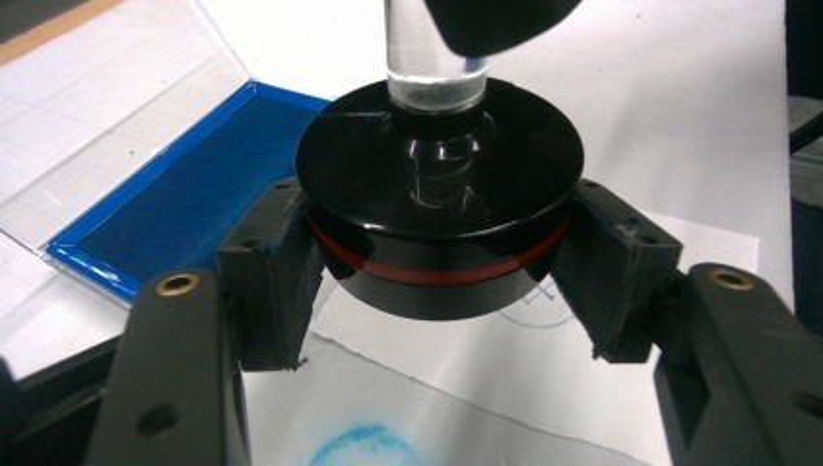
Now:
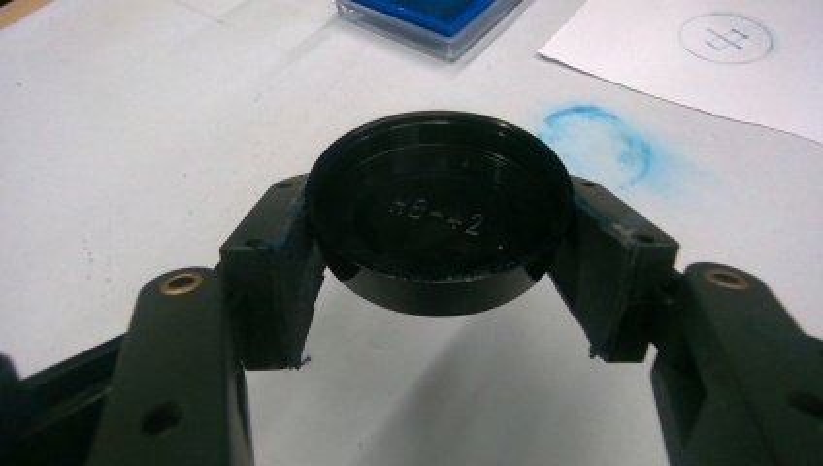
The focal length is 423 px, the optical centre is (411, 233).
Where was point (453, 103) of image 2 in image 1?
hidden
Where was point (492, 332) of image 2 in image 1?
out of view
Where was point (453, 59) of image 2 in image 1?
hidden
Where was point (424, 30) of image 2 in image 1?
hidden
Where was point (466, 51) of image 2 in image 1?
hidden
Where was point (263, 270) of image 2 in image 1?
on the gripper
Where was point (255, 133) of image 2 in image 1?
out of view
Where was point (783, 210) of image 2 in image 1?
out of view
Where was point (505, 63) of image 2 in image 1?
hidden
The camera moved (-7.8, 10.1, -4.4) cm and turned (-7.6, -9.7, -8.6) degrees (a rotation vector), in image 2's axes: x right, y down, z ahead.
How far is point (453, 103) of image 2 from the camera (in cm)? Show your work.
In image 1: hidden, so can't triangulate
Depth ≈ 20.2 cm
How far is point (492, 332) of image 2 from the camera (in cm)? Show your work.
In image 1: out of view, so can't triangulate
Depth ≈ 14.2 cm
